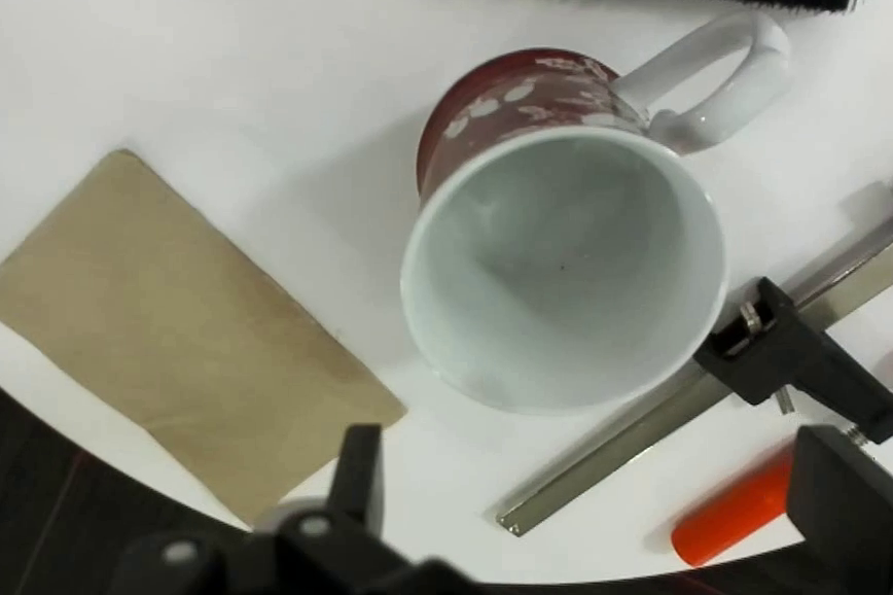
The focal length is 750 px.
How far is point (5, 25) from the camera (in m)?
0.26
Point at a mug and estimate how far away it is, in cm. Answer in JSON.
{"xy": [566, 273], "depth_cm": 28.2}
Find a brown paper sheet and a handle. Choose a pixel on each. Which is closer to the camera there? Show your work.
Brown paper sheet: pixel (128, 288), depth ≈ 31.0 cm
Handle: pixel (749, 504), depth ≈ 37.2 cm
Compare the depths: 31.0 < 37.2
Closer: brown paper sheet
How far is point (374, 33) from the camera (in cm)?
26.0
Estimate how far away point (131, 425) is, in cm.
34.6
